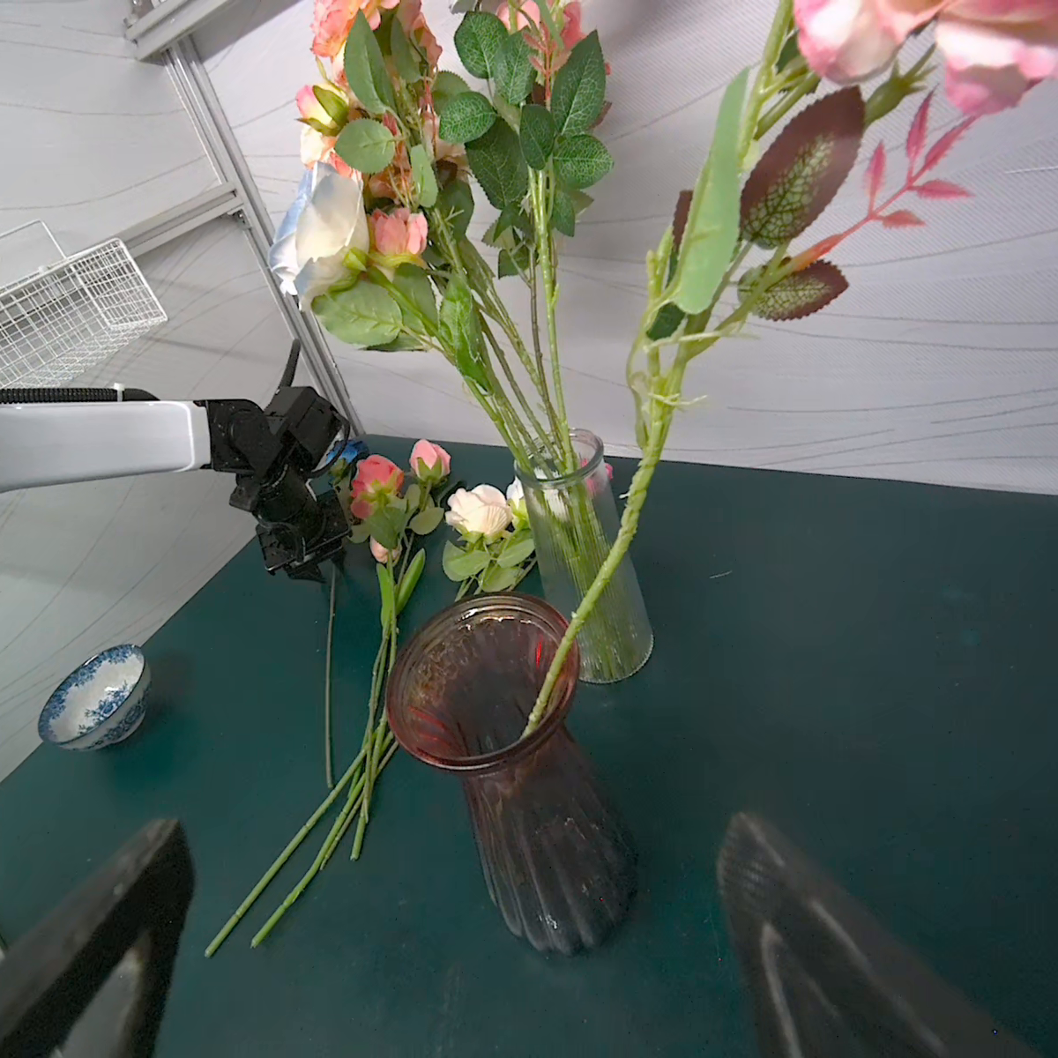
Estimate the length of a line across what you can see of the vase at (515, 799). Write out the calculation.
True span ~ 22.2 cm
Endpoints: (458, 603), (560, 952)
Apparent span = sqrt((560 - 458)**2 + (952 - 603)**2) = 364 px
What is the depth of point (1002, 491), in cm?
54.7
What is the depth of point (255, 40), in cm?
74.3
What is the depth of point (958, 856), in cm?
35.9
